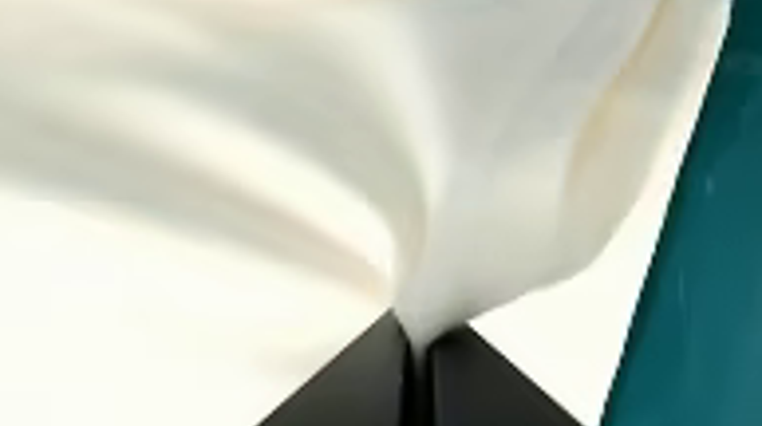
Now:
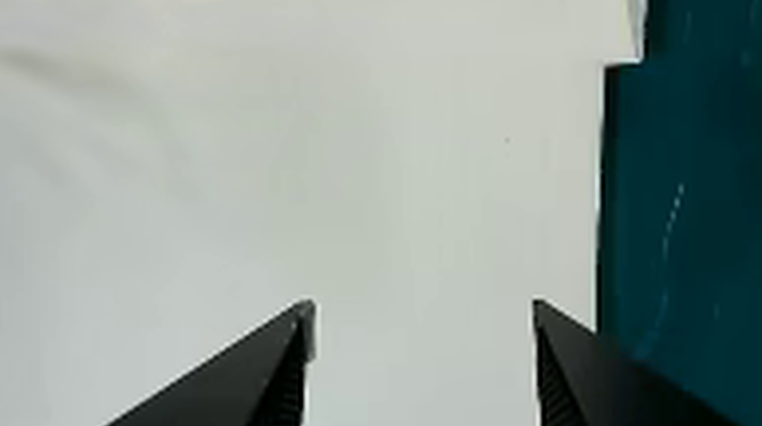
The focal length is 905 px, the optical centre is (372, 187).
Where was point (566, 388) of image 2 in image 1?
on the gripper
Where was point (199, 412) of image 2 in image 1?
on the gripper
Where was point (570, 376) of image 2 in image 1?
on the gripper
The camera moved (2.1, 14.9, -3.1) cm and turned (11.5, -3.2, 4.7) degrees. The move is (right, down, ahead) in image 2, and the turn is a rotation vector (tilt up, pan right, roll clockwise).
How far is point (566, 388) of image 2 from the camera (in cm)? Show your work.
Match in image 1: it moves with the camera, so can't triangulate
Depth: about 14.8 cm
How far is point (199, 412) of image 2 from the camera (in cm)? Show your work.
Match in image 1: it moves with the camera, so can't triangulate
Depth: about 12.0 cm
